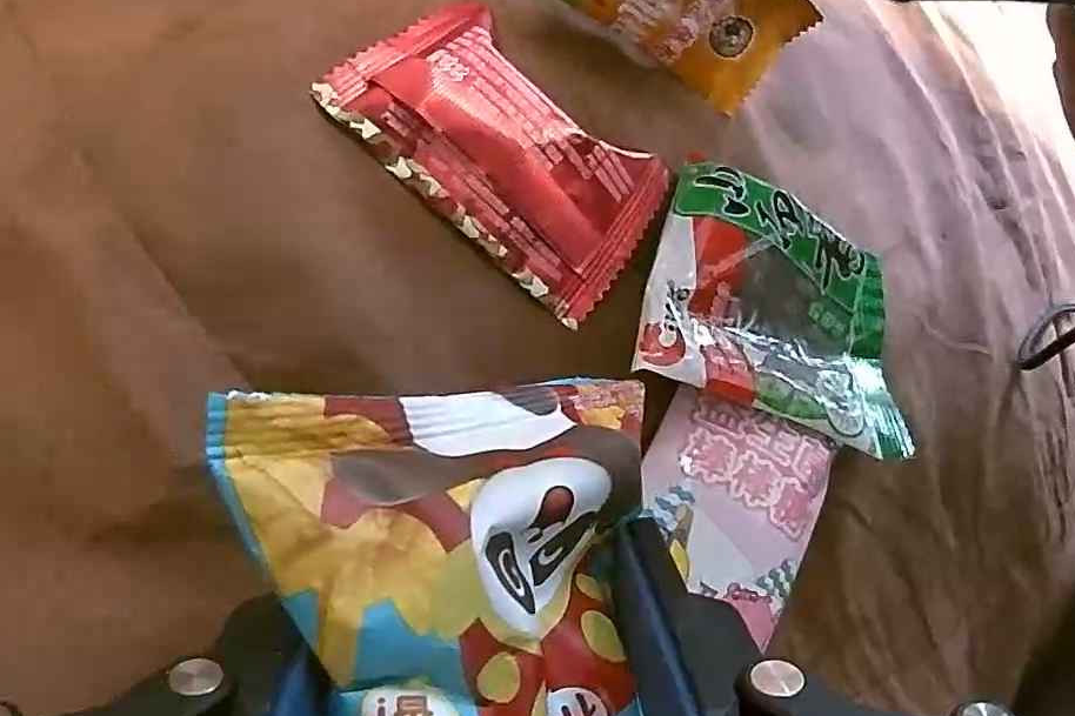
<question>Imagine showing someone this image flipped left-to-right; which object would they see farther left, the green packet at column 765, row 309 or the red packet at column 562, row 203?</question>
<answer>The green packet</answer>
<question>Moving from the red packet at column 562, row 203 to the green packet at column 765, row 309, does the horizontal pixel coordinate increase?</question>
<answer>Yes</answer>
